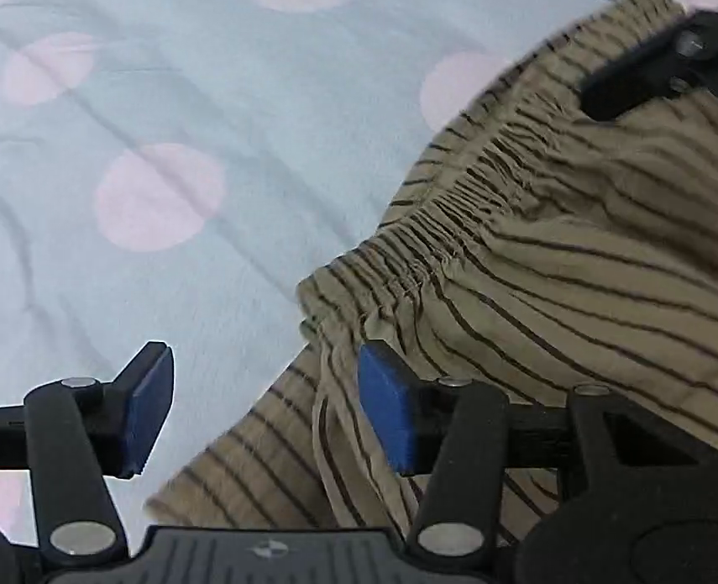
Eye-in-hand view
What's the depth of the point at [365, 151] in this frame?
About 31.2 cm.
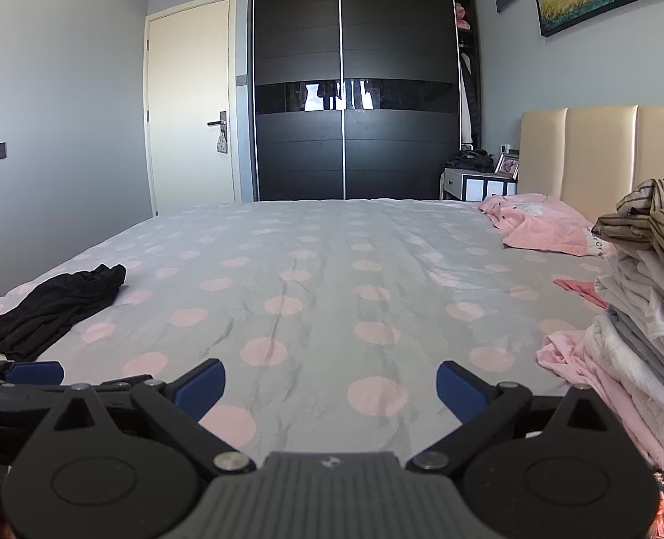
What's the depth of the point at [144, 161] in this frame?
About 242.8 cm.
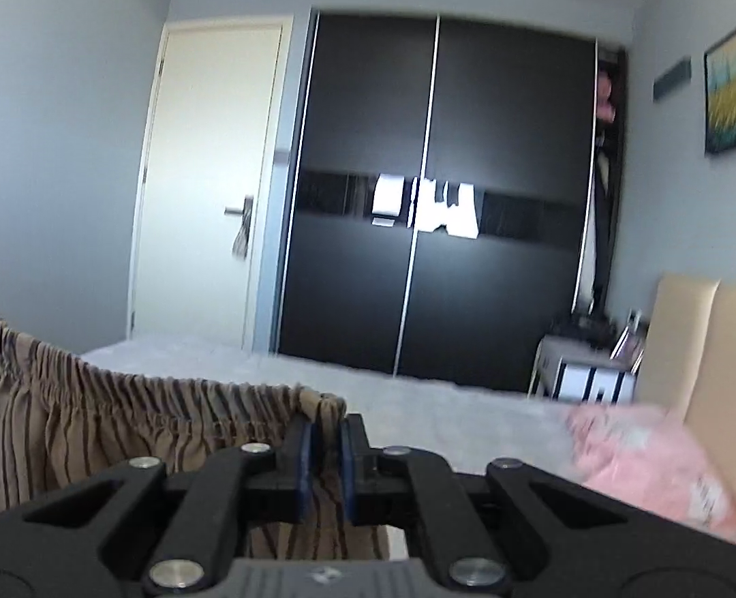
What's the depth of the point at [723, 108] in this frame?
About 129.7 cm.
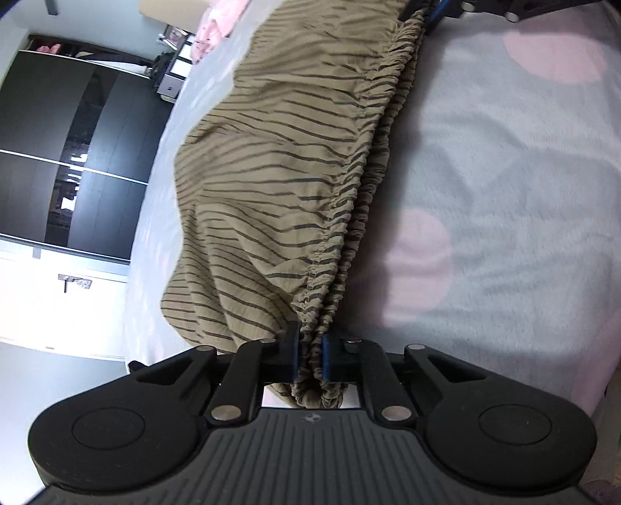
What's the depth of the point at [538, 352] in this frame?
About 7.8 cm.
